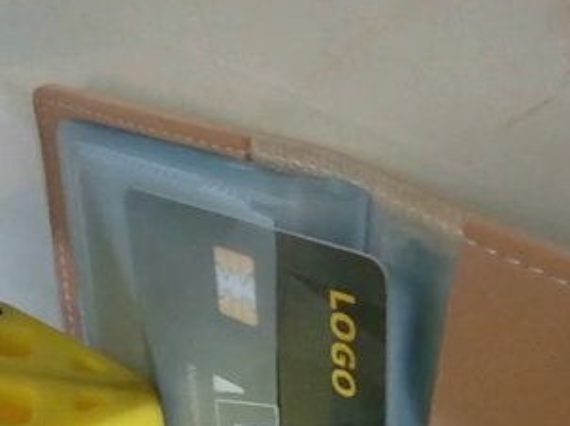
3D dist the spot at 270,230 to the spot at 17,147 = 10 centimetres.
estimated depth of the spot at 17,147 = 18 centimetres.
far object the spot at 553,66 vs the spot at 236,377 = The spot at 236,377.
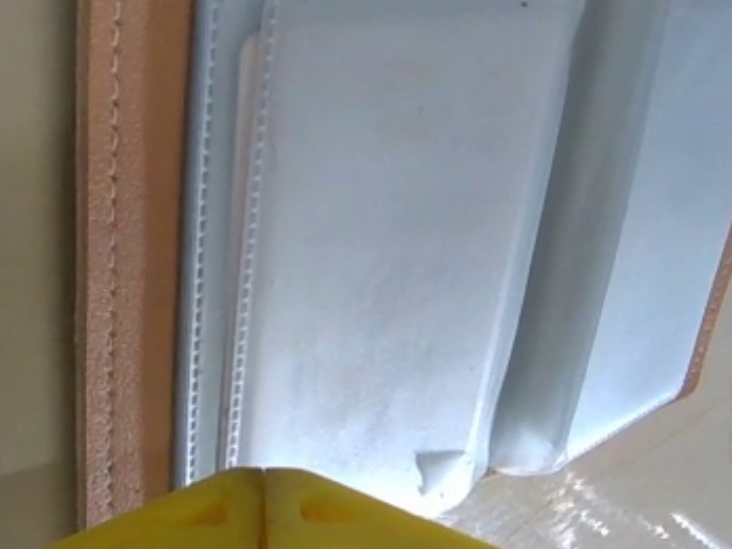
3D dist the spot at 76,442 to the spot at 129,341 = 2 centimetres.
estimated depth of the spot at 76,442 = 11 centimetres.
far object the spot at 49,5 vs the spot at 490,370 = The spot at 490,370.
